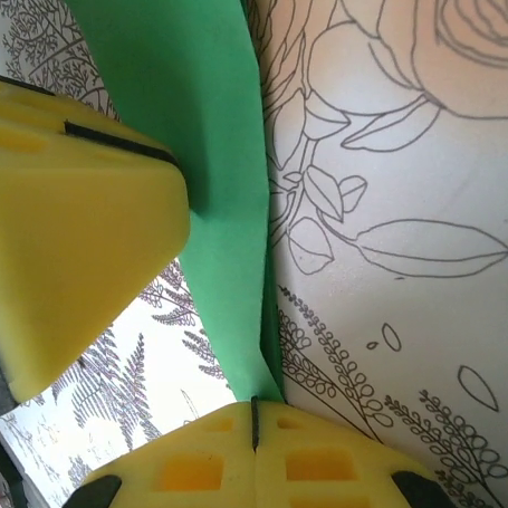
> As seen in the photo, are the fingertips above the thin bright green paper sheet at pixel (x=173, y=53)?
No.
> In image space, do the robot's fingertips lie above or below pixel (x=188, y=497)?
Above.
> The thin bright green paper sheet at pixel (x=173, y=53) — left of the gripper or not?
Yes.
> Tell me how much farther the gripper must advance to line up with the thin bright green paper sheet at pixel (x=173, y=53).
0.014 meters.
